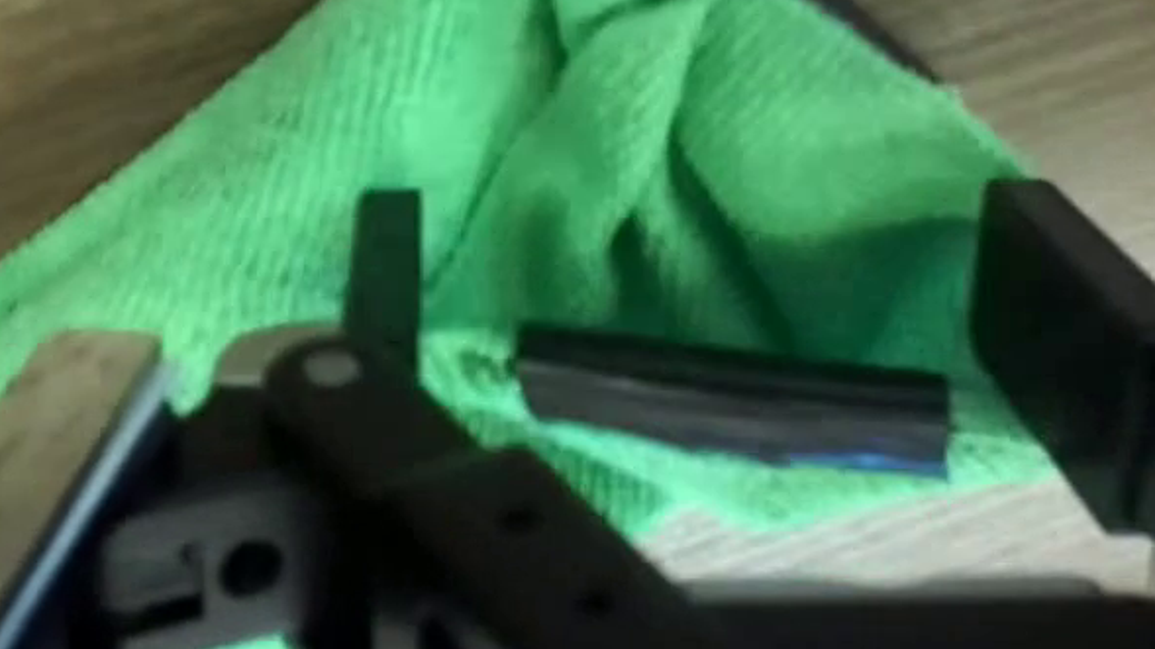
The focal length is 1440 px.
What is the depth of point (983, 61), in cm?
20.3
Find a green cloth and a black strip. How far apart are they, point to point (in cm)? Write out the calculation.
Green cloth: at (340, 149), depth ≈ 16.5 cm
Black strip: at (734, 400), depth ≈ 15.4 cm
Offset across the image ≈ 5.1 cm
Depth offset = 16.5 - 15.4 = 1.1 cm
Total distance = √(offset across the image² + depth offset²) = √(5.1² + 1.1²) = 5.2 cm
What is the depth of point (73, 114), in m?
0.198
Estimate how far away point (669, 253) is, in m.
0.173
